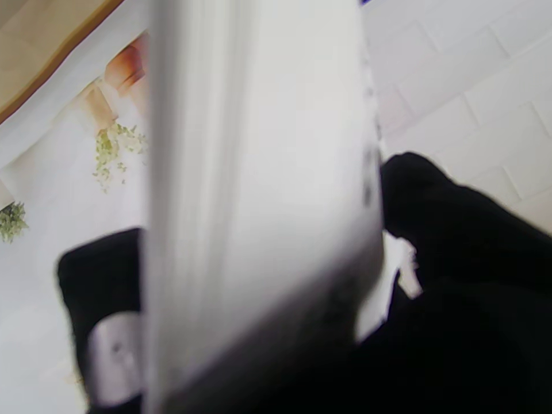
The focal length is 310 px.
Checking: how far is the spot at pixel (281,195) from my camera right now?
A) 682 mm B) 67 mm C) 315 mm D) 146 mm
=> B
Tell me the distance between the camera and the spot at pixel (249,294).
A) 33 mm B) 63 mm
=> B
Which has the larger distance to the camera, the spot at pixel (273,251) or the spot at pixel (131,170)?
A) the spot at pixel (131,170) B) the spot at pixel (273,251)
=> A
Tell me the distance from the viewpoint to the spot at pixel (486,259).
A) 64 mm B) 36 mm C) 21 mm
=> A
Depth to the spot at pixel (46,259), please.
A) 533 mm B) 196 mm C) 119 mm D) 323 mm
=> A
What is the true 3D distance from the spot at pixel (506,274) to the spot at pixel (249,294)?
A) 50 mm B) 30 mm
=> A
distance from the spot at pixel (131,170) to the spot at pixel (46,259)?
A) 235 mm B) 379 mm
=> A
